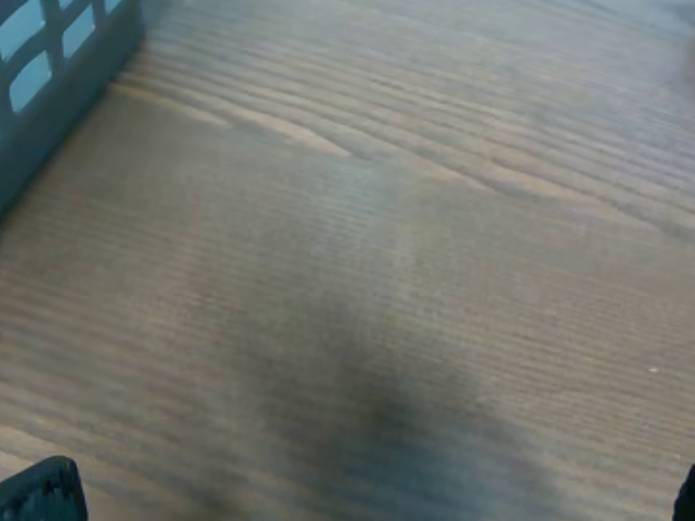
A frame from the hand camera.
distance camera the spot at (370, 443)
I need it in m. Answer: 0.214 meters.
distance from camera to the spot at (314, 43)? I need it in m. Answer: 0.357 meters.
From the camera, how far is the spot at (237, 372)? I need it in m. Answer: 0.225 meters.
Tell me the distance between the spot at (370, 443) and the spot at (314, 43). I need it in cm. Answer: 23.6 centimeters.
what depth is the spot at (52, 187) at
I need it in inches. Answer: 10.5 inches.
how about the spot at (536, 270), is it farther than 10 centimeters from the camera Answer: Yes.
